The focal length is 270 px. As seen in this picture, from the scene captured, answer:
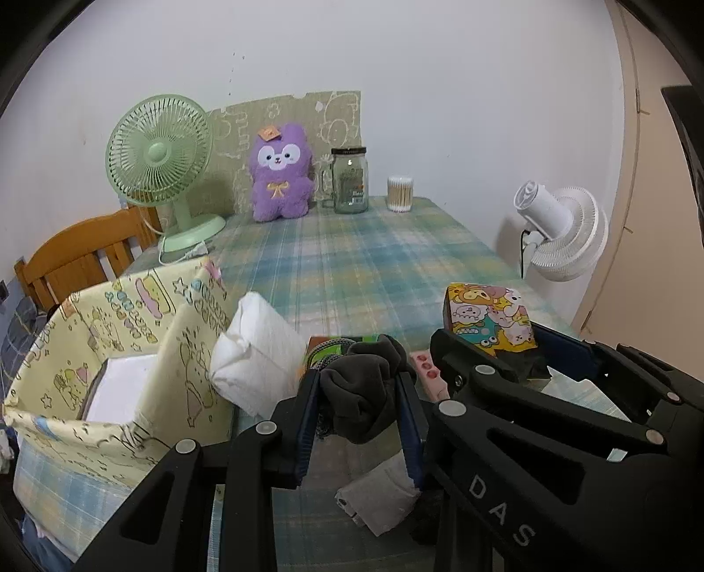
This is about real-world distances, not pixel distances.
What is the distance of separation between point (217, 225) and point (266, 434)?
578mm

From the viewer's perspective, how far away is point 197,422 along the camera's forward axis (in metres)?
0.120

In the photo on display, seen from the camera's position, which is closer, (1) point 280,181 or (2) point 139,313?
(2) point 139,313

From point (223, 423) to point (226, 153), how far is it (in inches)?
24.13

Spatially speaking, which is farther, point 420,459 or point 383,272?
point 383,272

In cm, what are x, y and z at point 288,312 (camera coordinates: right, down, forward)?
(-7.2, 0.6, 28.8)

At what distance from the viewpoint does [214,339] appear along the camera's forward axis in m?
0.169

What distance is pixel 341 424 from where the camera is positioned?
100mm

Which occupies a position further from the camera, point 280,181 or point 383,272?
point 280,181

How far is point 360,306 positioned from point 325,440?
0.507ft

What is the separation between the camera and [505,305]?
14.0 cm

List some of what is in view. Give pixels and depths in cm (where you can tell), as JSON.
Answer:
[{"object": "purple plush toy", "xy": [282, 176], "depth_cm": 48.9}, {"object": "green desk fan", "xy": [163, 167], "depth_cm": 33.8}, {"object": "white tissue pack", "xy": [255, 357], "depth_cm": 16.4}, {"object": "bunched dark grey cloth", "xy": [361, 387], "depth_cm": 10.2}, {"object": "glass jar", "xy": [350, 181]}, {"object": "cotton-swab tub", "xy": [399, 194], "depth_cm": 53.0}]

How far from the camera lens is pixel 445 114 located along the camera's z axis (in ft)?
1.719

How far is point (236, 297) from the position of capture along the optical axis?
31.6 centimetres

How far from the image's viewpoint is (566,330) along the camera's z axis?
9.51 inches

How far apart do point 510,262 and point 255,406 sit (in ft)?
3.033

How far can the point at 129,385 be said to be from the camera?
0.188 metres

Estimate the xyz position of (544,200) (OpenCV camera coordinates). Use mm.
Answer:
(456, -258, 497)
